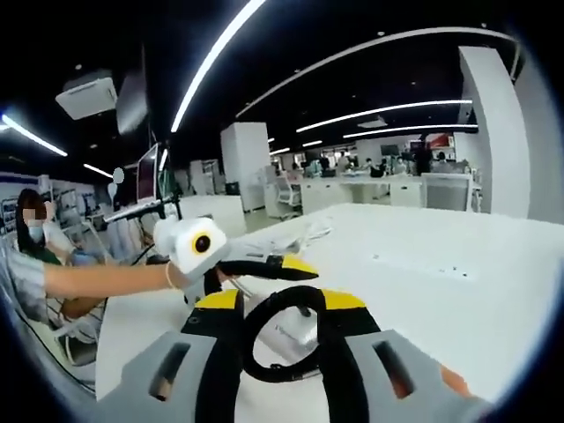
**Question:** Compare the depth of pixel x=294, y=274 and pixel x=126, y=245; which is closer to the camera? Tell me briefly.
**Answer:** It looks like pixel x=294, y=274 is nearer.

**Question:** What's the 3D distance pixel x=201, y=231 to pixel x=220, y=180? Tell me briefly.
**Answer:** 208.3 inches or so.

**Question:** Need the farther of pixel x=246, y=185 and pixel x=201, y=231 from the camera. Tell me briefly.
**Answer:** The farther one is pixel x=246, y=185.

